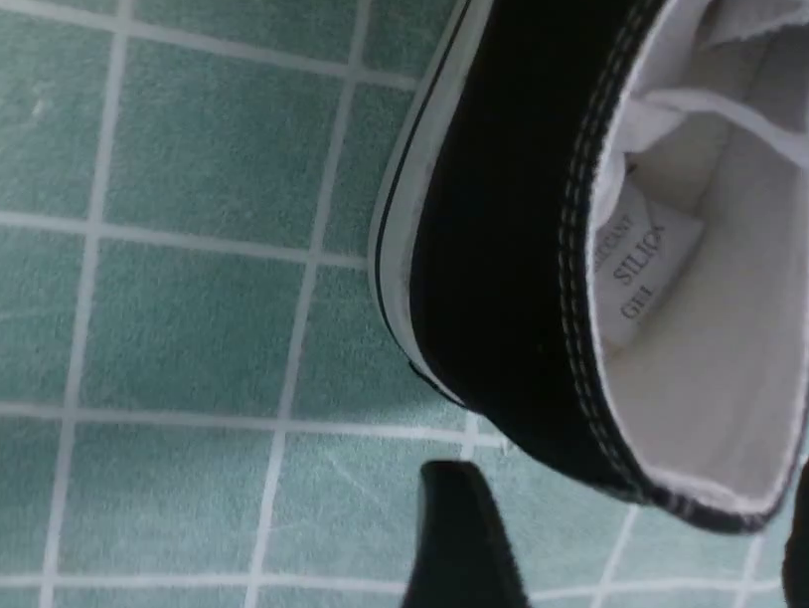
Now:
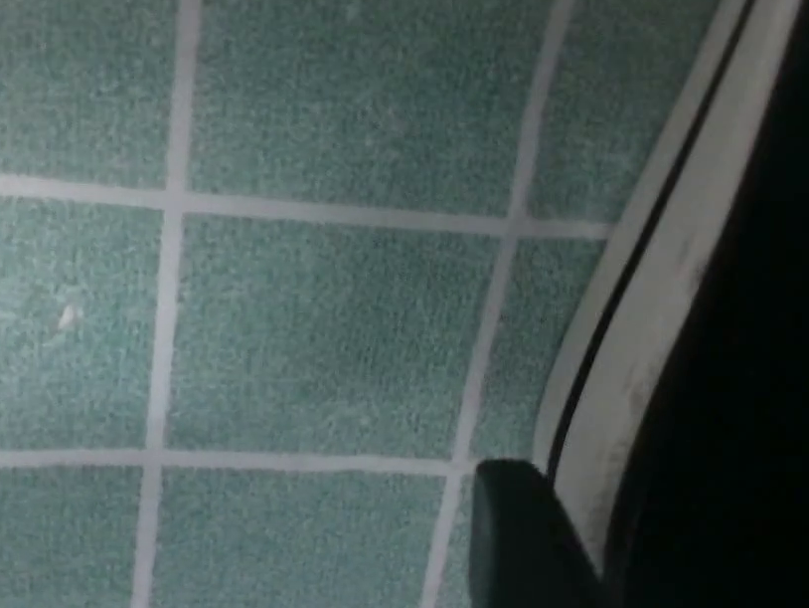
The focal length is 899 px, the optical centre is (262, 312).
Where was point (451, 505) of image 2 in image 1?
[309, 287]
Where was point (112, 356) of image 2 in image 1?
[70, 142]
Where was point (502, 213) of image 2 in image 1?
[345, 61]
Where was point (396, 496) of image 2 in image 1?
[270, 276]
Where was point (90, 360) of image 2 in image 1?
[54, 144]
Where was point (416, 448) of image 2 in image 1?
[286, 238]
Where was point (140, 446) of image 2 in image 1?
[84, 218]
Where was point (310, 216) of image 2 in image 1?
[215, 49]
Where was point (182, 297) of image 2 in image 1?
[123, 101]
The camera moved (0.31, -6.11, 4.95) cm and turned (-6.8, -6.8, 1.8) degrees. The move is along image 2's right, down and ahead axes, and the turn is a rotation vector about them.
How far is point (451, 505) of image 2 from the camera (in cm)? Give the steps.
In image 1: (309, 287)
Lens distortion: small
Without the rotation = (309, 287) rotated by (6.8, 6.8, -1.8) degrees = (416, 175)
Disparity in y = 175 − 505 = -330 px
Pixels from centre = 175 − 312 = -137 px
Depth = (focal length × move down − pixels from centre × move ahead) / disparity = (899 × (-6.11) − (-137) × 4.95) / (-330) = (-5492.89 − (-678.15)) / (-330) = -4814.74 / (-330) = 14.6 cm
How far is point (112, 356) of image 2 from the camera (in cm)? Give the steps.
In image 1: (70, 142)
Lens distortion: small
Without the rotation = (70, 142) rotated by (6.8, 6.8, -1.8) degrees = (168, 37)
Disparity in y = 37 − 356 = -319 px
Pixels from centre = 37 − 312 = -275 px
Depth = (focal length × move down − pixels from centre × move ahead) / disparity = (899 × (-6.11) − (-275) × 4.95) / (-319) = (-5492.89 − (-1361.25)) / (-319) = -4131.64 / (-319) = 13.0 cm
